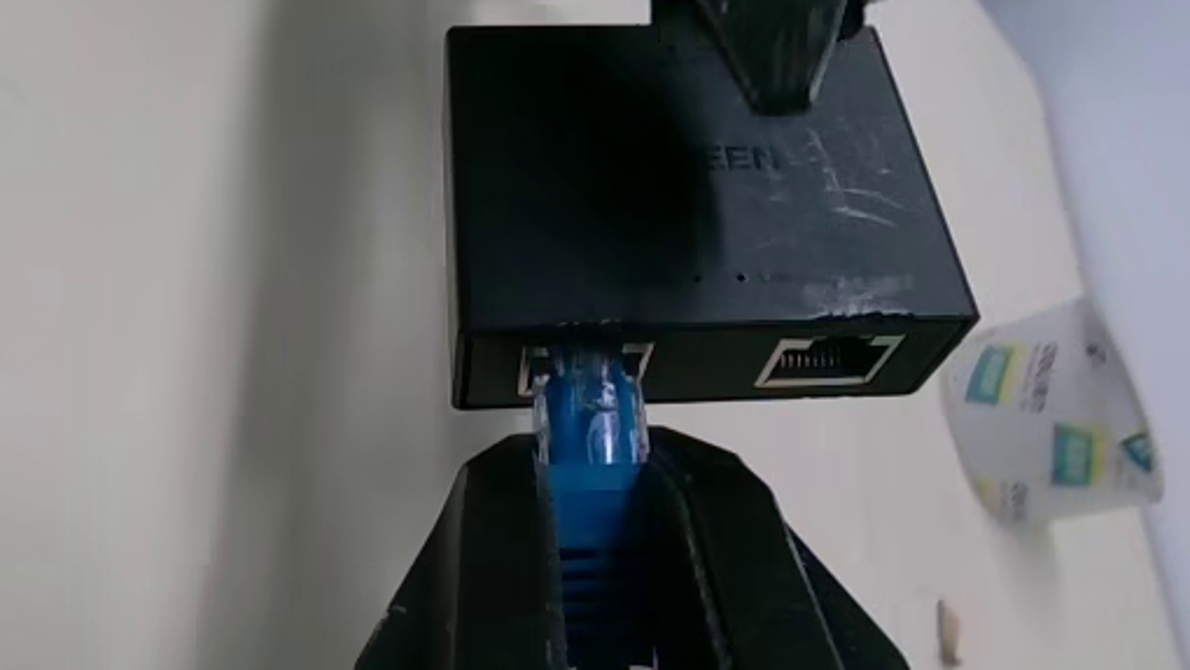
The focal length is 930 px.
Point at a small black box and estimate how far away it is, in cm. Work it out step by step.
Location: (759, 255)
Edge pixels: (451, 218), (938, 205)
Apparent span = sqrt((938 - 451)^2 + (218 - 205)^2) = 487 px
True span ≈ 6.2 cm
Distance = focal length * true span / apparent span = 930 * 6.2 / 487 = 11.8 cm
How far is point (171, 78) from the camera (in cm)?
18.2
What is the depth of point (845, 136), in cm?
11.9
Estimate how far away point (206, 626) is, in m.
0.148
